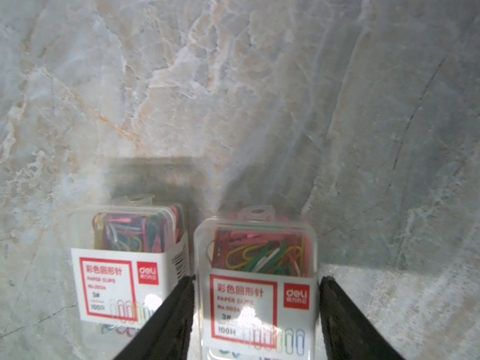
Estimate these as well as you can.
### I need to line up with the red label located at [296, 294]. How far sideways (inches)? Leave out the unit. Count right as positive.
0.7

